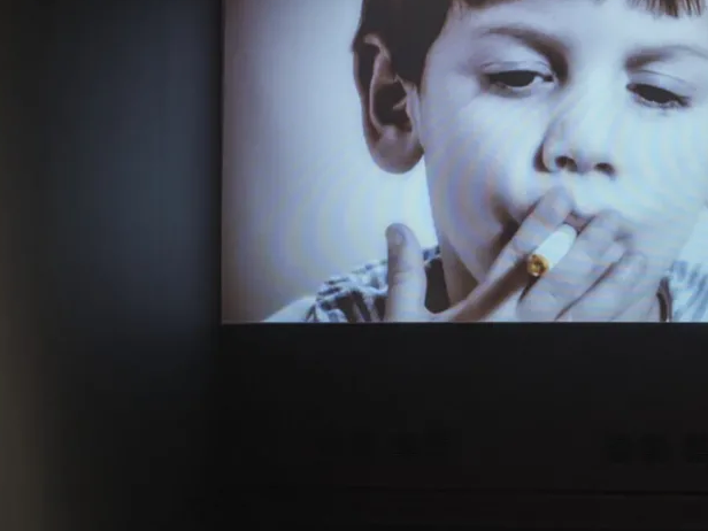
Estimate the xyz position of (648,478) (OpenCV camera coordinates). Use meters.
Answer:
(1.32, 0.96, 5.49)

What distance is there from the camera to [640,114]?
537 centimetres

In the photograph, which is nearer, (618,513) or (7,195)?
(7,195)

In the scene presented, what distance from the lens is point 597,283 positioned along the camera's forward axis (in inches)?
215

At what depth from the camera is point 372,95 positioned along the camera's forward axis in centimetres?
570

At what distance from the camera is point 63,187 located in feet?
13.3

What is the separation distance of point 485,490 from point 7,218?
279 centimetres

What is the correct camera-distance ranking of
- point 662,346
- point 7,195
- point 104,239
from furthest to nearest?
point 662,346
point 104,239
point 7,195

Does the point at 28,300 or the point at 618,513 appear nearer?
the point at 28,300

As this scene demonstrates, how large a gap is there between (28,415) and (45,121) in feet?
2.85

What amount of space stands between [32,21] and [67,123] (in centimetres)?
38

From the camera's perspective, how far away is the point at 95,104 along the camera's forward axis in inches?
170

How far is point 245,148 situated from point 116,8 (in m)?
1.41

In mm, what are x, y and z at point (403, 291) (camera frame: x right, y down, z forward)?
(234, 116, 5684)

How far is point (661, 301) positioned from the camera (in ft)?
17.7

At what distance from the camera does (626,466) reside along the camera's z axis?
552 cm

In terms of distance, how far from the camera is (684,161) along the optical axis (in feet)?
17.5

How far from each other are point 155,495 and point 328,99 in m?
1.92

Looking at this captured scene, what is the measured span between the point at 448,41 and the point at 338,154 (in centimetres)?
71

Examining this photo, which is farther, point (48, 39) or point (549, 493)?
point (549, 493)

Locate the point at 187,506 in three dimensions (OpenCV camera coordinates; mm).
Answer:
(-674, 1003, 5400)

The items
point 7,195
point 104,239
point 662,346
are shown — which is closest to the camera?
point 7,195

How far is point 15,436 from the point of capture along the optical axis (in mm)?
3723
